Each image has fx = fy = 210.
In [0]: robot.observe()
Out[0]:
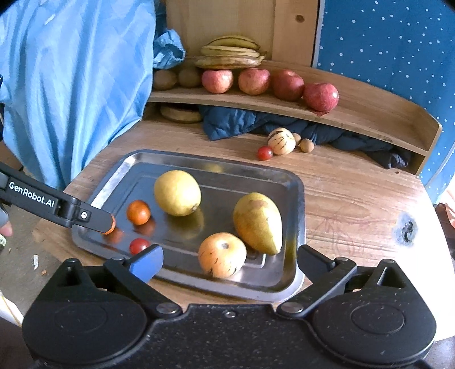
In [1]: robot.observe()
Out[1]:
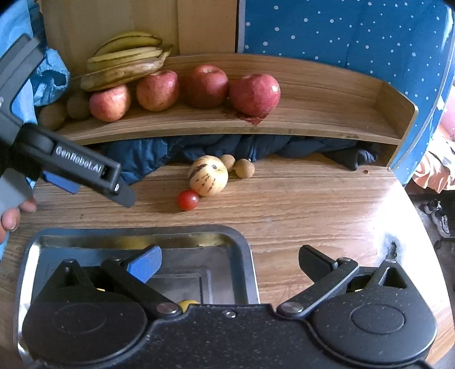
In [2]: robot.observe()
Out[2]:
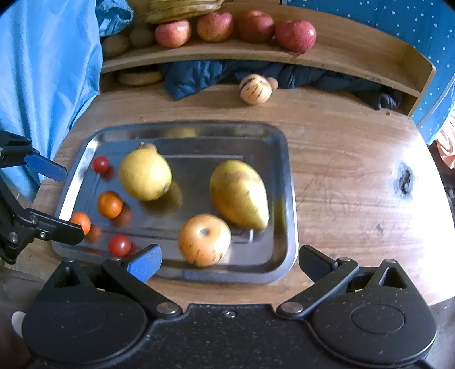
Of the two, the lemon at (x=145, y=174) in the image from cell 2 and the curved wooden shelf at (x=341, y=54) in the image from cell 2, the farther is the curved wooden shelf.
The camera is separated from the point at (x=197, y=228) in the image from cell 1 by 22.9 cm.
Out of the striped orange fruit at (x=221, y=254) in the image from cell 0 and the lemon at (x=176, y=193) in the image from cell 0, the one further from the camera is the lemon.
